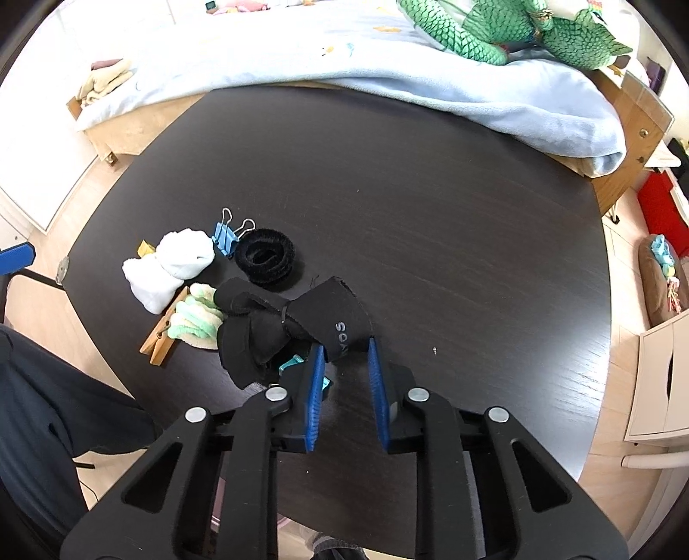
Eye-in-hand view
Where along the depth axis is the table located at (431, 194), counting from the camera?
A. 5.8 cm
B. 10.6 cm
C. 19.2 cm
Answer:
C
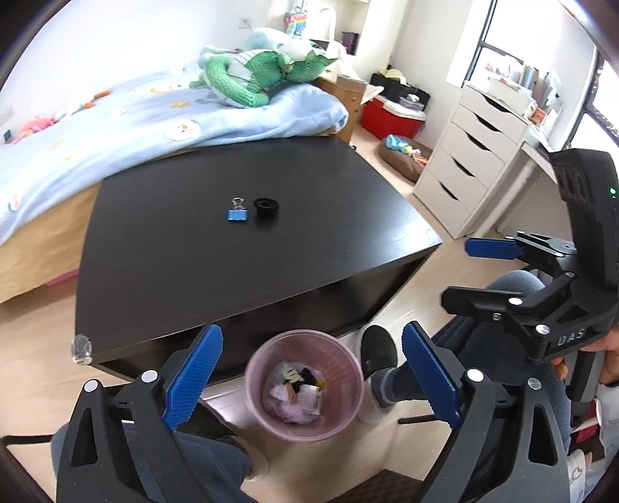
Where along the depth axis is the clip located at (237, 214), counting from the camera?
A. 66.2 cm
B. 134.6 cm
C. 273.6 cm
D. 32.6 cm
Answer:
D
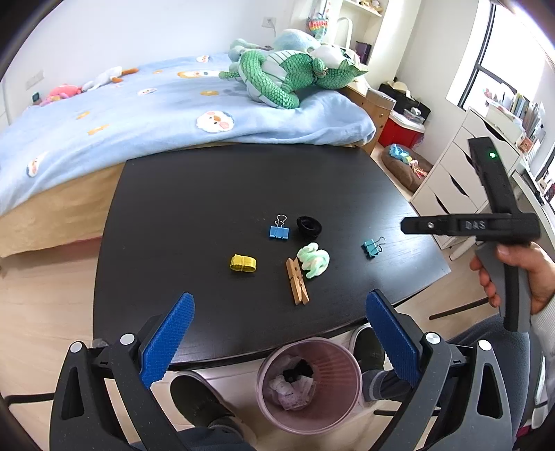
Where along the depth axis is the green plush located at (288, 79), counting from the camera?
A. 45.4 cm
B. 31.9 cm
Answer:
A
